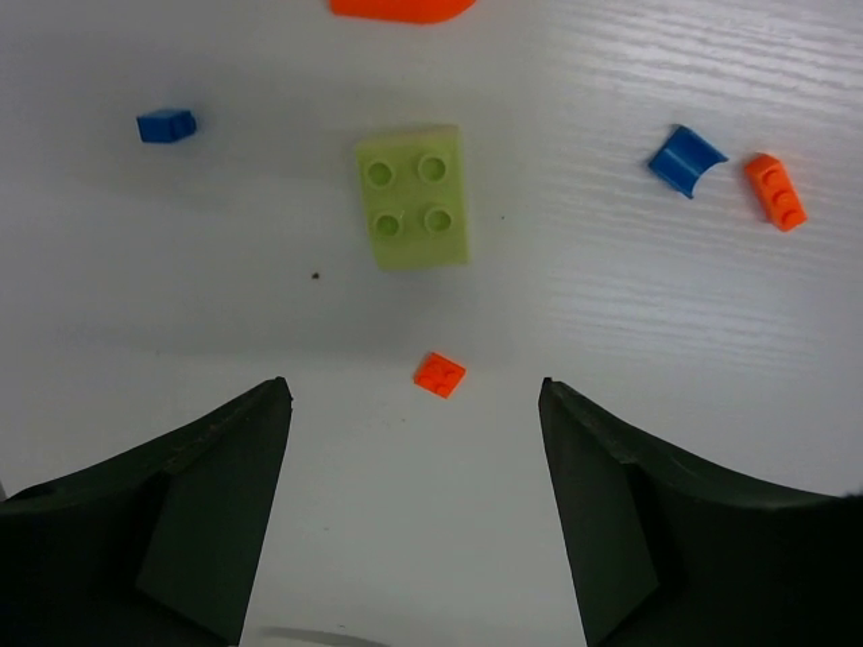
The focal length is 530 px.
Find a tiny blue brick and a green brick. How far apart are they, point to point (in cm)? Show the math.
Tiny blue brick: at (163, 127), depth ≈ 16.1 cm
Green brick: at (411, 178), depth ≈ 16.1 cm
Gap across the image ≈ 7.8 cm
Depth gap = 16.1 - 16.1 = 0.0 cm
Distance = √(gap across the image² + depth gap²) = √(7.8² + 0.0²) = 7.8 cm
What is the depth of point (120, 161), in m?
0.183
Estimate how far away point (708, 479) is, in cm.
7.6
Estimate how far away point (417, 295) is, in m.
0.201
